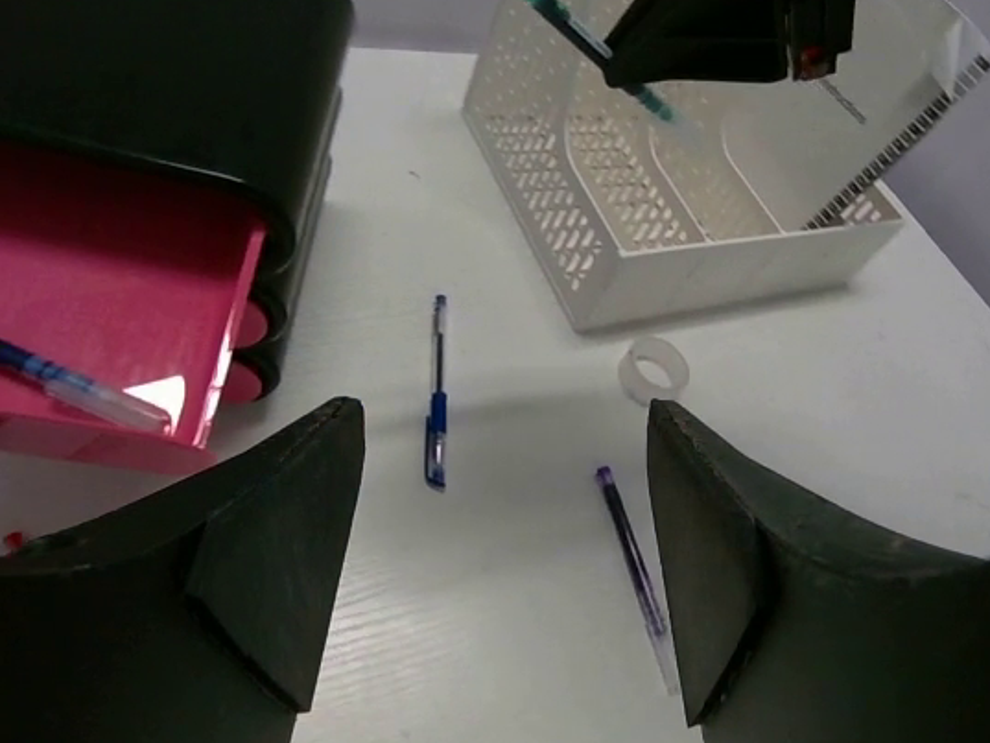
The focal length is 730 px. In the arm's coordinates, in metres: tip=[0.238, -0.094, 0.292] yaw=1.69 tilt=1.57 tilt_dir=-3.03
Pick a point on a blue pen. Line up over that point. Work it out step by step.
Blue pen: pixel (437, 391)
Where the gripper would land: (323, 707)
Gap right in the picture: about 0.039 m
Gap up in the picture: about 0.194 m
Picture right, in the arm's axes = (cos(yaw), sin(yaw)) = (cos(1.69), sin(1.69)) = (-0.119, 0.993)
Picture up, in the arm's axes = (-sin(yaw), cos(yaw)) = (-0.993, -0.119)
Move = gap right * picture right + gap up * picture up = 0.039 * (-0.119, 0.993) + 0.194 * (-0.993, -0.119) = (-0.197, 0.016) m
Target = tip + move = (0.238, -0.094) + (-0.197, 0.016) = (0.041, -0.078) m
Length of the move = sqrt((-0.197)^2 + 0.016^2) = 0.198 m
Lined up already (within 0.02 m)? 0.198 >= 0.02, so no
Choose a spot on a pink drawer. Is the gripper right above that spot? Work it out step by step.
Pink drawer: pixel (100, 290)
Where the gripper would land: (323, 707)
Gap right in the picture: about -0.135 m
Gap up in the picture: about 0.128 m
Picture right, in the arm's axes = (cos(yaw), sin(yaw)) = (cos(1.69), sin(1.69)) = (-0.119, 0.993)
Picture up, in the arm's axes = (-sin(yaw), cos(yaw)) = (-0.993, -0.119)
Move = gap right * picture right + gap up * picture up = -0.135 * (-0.119, 0.993) + 0.128 * (-0.993, -0.119) = (-0.111, -0.149) m
Target = tip + move = (0.238, -0.094) + (-0.111, -0.149) = (0.127, -0.243) m
Length of the move = sqrt((-0.111)^2 + (-0.149)^2) = 0.186 m
Lined up (within 0.02 m)? 0.186 >= 0.02, so no
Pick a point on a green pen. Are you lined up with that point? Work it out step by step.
Green pen: pixel (579, 37)
Where the gripper would land: (323, 707)
Gap right in the picture: about 0.037 m
Gap up in the picture: about 0.217 m
Picture right, in the arm's axes = (cos(yaw), sin(yaw)) = (cos(1.69), sin(1.69)) = (-0.119, 0.993)
Picture up, in the arm's axes = (-sin(yaw), cos(yaw)) = (-0.993, -0.119)
Move = gap right * picture right + gap up * picture up = 0.037 * (-0.119, 0.993) + 0.217 * (-0.993, -0.119) = (-0.220, 0.011) m
Target = tip + move = (0.238, -0.094) + (-0.220, 0.011) = (0.018, -0.083) m
Length of the move = sqrt((-0.220)^2 + 0.011^2) = 0.220 m
Lined up (within 0.02 m)? 0.220 >= 0.02, so no
